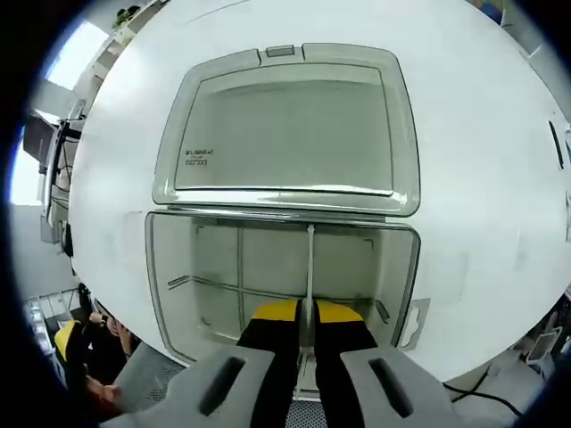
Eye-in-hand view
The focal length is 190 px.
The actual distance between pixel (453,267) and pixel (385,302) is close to 75 mm.
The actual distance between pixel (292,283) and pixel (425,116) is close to 176 mm.
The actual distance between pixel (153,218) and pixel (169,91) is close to 177 mm.
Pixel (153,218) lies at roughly 99 mm from the camera.
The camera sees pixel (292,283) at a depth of 130 mm.
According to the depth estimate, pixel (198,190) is 108 mm from the camera.
